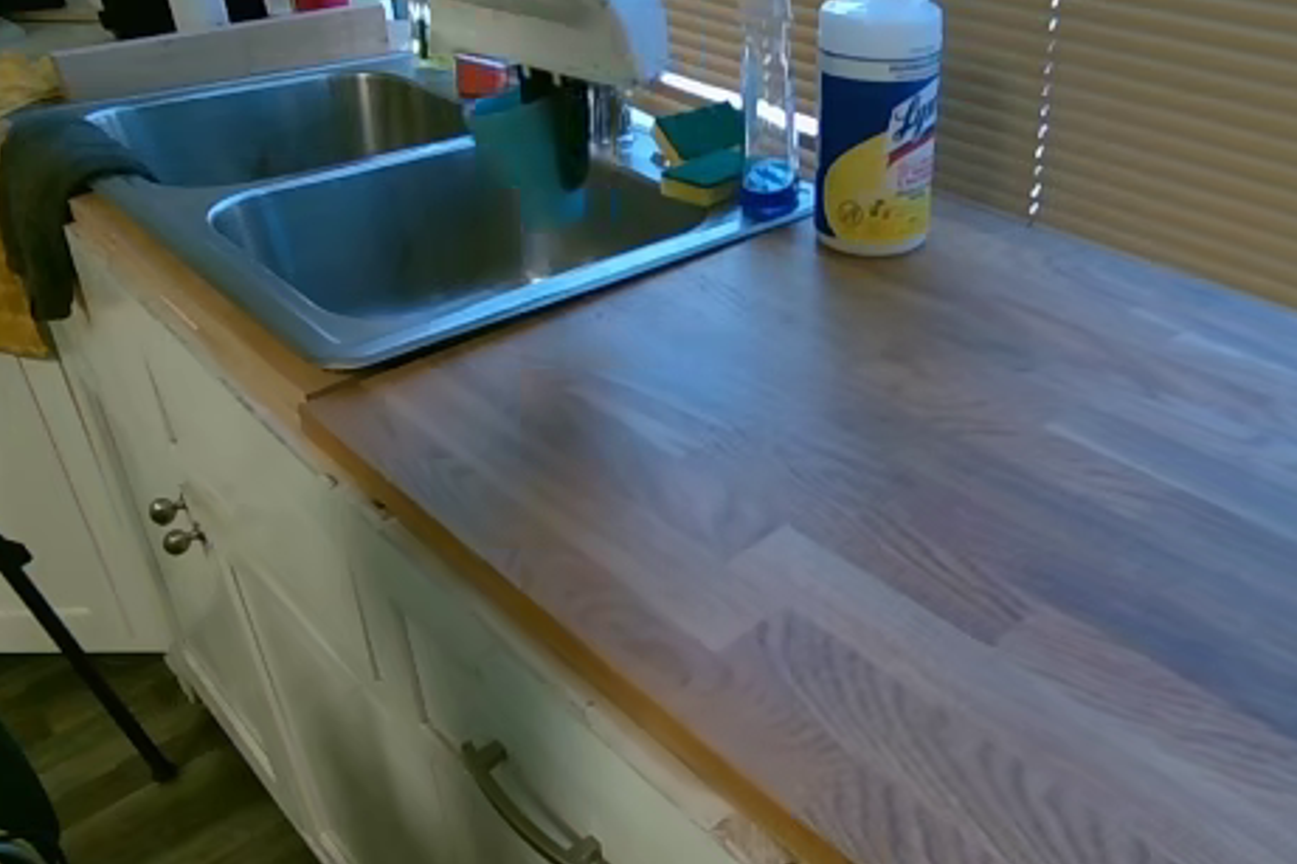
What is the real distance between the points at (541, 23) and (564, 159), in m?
0.110
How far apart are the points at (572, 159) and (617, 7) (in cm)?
15.7
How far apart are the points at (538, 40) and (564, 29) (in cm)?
2.9
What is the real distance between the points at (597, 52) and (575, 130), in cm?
9.0
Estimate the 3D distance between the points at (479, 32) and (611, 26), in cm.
13.6
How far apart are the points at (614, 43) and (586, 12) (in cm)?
2.9
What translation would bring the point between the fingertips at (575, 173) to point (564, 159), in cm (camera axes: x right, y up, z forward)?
-0.5, 0.6, -2.0
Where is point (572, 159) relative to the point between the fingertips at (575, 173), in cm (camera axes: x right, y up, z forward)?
0.2, 0.6, -2.3
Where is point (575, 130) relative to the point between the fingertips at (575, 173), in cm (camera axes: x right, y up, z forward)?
0.7, 2.4, -3.6
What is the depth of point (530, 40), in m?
0.789
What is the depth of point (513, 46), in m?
0.801
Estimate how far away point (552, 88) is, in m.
0.814
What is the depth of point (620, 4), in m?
0.720
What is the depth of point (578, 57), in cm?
77.2
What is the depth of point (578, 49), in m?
0.767
